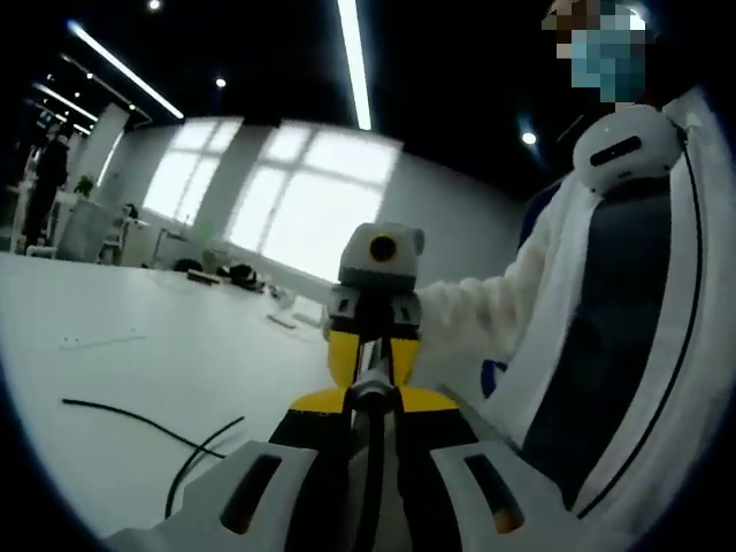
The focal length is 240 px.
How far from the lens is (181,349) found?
1.556ft

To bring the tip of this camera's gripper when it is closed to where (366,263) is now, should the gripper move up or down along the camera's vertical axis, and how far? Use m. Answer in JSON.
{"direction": "up", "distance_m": 0.071}

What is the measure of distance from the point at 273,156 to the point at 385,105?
4.748 ft

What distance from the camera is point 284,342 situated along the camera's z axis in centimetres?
87.9

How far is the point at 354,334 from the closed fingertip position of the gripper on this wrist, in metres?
0.062

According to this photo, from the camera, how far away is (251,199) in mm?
2496

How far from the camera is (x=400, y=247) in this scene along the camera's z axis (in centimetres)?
22.7

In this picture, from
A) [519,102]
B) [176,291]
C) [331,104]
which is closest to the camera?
[176,291]

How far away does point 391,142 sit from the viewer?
2.517m

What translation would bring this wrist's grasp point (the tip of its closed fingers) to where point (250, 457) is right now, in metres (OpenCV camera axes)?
(-0.037, -0.009, -0.068)

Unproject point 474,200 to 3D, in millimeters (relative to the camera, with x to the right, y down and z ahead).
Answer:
(1130, -849, 2427)

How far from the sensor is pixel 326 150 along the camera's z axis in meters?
2.506

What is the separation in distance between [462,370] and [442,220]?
163.0 cm

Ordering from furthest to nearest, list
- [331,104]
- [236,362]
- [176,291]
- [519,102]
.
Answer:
[331,104], [519,102], [176,291], [236,362]

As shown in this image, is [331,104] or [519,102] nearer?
[519,102]

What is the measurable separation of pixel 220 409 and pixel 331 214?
2331 mm

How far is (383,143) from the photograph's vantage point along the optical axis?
2507 millimetres

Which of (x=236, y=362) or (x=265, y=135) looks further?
(x=265, y=135)

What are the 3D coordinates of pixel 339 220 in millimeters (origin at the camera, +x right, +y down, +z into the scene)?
(-335, -601, 2491)

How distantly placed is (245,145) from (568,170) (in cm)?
392.5

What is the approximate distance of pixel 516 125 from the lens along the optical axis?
1.738m

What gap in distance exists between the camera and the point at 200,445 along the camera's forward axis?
239 mm

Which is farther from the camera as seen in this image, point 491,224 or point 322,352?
point 491,224

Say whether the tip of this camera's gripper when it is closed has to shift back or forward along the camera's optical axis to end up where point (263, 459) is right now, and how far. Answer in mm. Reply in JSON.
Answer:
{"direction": "back", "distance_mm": 68}

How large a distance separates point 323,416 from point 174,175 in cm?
408.9

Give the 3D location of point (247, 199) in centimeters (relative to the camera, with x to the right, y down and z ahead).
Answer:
(-145.5, -91.7, 249.6)

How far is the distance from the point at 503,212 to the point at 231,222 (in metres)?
3.133
